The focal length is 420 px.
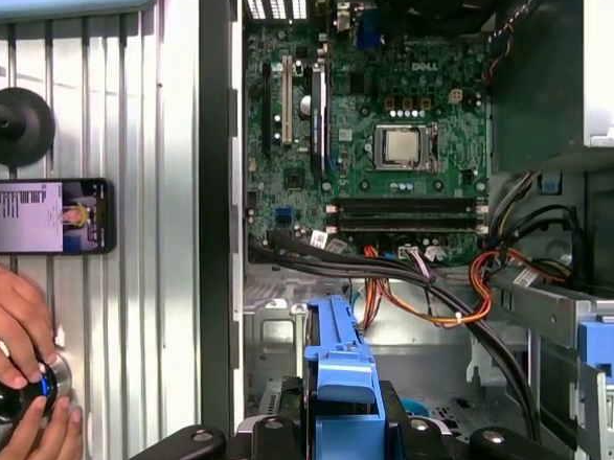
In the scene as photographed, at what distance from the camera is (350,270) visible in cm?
35.0

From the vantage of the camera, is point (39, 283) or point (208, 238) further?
point (39, 283)

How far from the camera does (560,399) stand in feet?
0.97

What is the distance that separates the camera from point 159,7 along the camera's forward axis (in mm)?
437

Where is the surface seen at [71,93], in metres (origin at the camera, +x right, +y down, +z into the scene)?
(-0.251, -0.145, 0.442)

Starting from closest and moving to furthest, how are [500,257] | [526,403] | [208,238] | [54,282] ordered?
[208,238]
[526,403]
[500,257]
[54,282]

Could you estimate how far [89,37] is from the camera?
44.1 cm

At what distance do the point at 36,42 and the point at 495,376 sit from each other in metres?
0.57

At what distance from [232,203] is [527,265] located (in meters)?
0.28

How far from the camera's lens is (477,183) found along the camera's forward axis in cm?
41.6

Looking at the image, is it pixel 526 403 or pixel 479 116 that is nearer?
pixel 526 403

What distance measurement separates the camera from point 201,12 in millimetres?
266

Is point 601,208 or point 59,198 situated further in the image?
point 59,198

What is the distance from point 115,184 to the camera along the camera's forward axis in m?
0.44

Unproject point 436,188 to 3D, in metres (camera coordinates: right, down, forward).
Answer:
(0.131, -0.042, 0.417)

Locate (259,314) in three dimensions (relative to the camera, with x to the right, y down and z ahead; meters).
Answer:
(-0.049, 0.089, 0.436)

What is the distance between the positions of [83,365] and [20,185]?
0.20m

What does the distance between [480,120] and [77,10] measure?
419 mm

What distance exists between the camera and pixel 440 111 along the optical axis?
0.42 meters

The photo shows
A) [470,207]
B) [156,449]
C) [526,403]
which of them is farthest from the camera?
[470,207]

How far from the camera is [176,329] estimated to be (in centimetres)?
44.2

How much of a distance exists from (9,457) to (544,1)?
2.008ft

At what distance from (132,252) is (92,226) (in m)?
0.05
